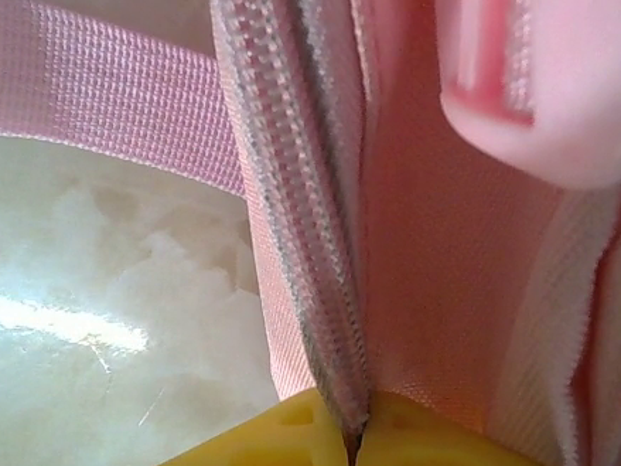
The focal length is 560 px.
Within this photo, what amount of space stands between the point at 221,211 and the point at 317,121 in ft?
0.251

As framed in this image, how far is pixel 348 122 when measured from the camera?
0.071 m

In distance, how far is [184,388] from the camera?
162 mm

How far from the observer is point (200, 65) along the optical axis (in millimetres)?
119

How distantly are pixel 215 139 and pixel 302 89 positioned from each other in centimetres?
6.5

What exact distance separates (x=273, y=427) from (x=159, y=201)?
7.1 cm

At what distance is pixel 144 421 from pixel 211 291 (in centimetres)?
4.3

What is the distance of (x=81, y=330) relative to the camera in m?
0.138

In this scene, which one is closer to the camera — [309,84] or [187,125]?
[309,84]

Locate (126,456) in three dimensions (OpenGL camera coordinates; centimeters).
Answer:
(-5.2, -6.3, -16.2)

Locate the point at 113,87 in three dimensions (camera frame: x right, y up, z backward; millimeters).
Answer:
(-40, 30, -115)

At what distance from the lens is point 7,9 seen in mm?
102

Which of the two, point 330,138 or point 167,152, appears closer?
point 330,138

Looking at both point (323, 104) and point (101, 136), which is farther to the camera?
point (101, 136)

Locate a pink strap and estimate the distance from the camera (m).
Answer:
(61,88), 0.111 m

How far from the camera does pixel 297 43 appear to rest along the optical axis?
0.065m

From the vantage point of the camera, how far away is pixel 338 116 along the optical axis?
0.230ft

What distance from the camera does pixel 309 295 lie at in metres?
0.073
